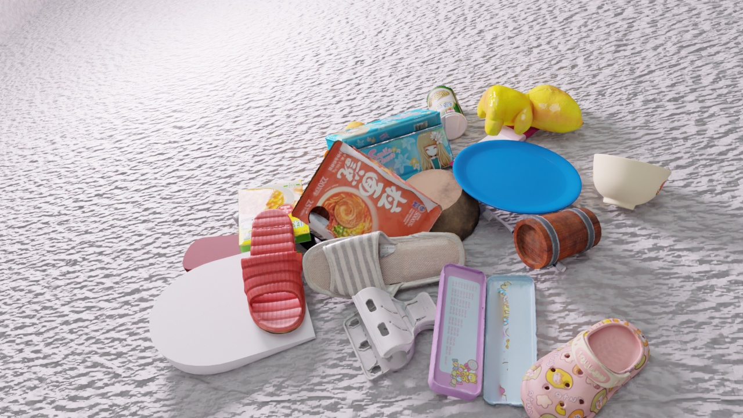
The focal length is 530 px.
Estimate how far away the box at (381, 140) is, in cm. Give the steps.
Edge pixels: (327, 148), (439, 115)
Actual size ≈ 23.3 cm
Apparent size = √((439 - 327)² + (148 - 115)²) = 117 px
Depth = focal length × actual size / apparent size = 530 × 23.3 / 117 = 105.5 cm
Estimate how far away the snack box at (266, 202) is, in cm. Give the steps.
Edge pixels: (238, 241), (309, 229)
Actual size ≈ 14.1 cm
Apparent size = √((309 - 238)² + (241 - 229)²) = 72 px
Depth = focal length × actual size / apparent size = 530 × 14.1 / 72 = 103.8 cm
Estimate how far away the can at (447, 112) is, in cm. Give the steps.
Edge pixels: (434, 87), (461, 136)
Actual size ≈ 12.0 cm
Apparent size = √((461 - 434)² + (136 - 87)²) = 56 px
Depth = focal length × actual size / apparent size = 530 × 12.0 / 56 = 113.6 cm
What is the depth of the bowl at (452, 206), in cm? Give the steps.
Edge pixels: (428, 169), (462, 240)
Actual size ≈ 14.3 cm
Apparent size = √((462 - 428)² + (240 - 169)²) = 79 px
Depth = focal length × actual size / apparent size = 530 × 14.3 / 79 = 95.9 cm
